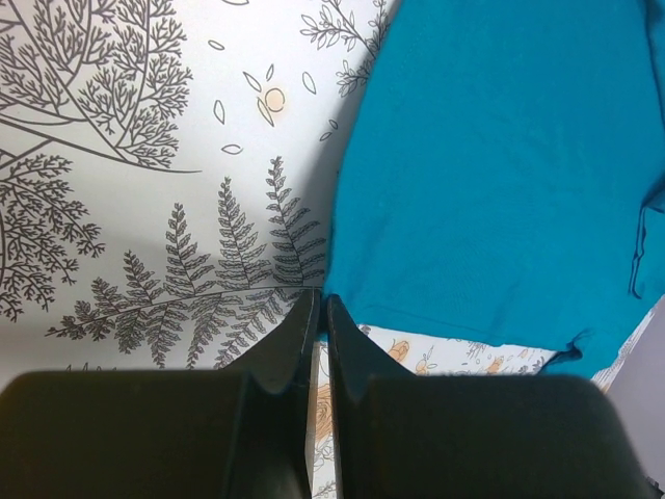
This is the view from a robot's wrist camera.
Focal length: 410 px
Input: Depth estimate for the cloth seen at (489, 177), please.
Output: 8.5 inches
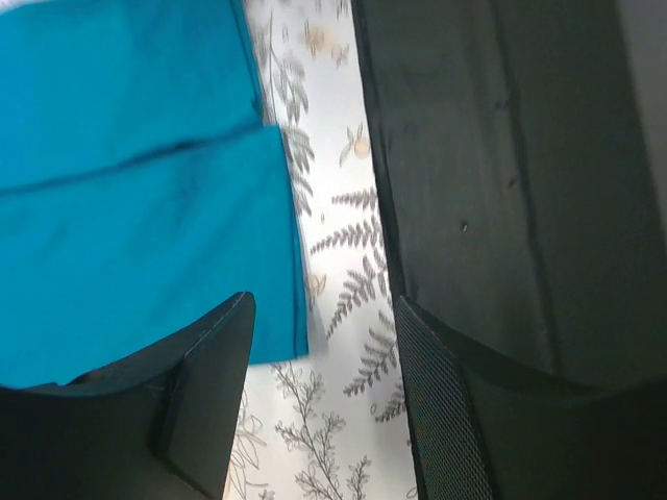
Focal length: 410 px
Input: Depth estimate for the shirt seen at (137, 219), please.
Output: 8.6 inches
